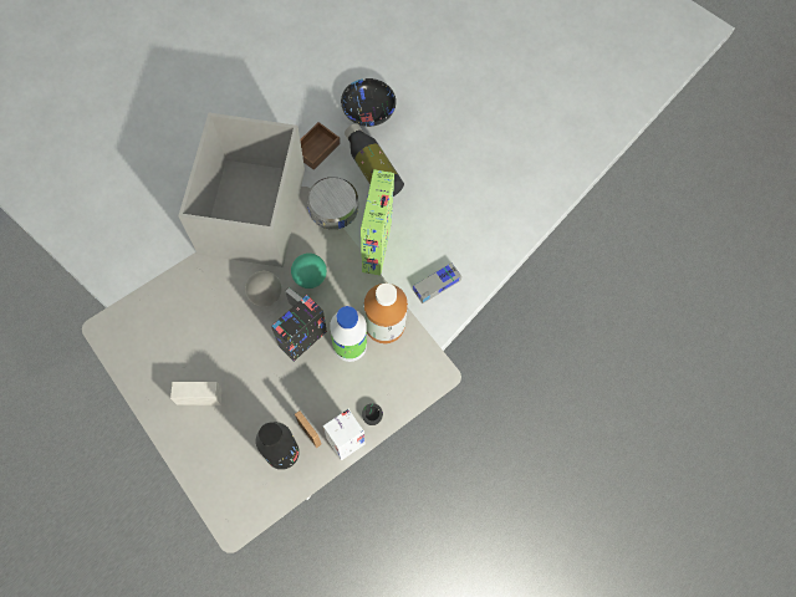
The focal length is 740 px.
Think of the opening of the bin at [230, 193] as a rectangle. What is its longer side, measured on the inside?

0.174m

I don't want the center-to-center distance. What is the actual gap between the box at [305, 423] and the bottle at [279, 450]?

0.019m

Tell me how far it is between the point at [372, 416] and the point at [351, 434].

0.109m

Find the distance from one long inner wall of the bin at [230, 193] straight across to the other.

0.131m

